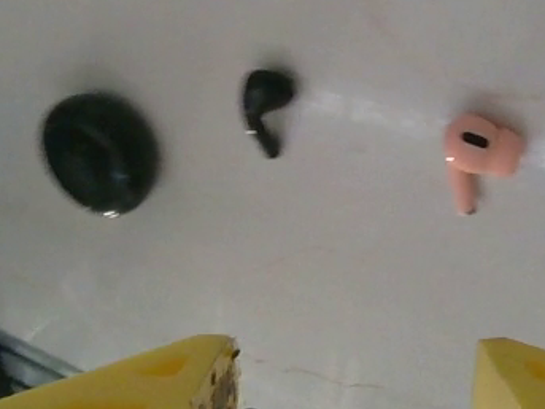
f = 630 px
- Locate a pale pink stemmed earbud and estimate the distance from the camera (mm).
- (479, 150), 166 mm
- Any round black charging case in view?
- yes
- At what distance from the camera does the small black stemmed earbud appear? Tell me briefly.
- Around 193 mm.
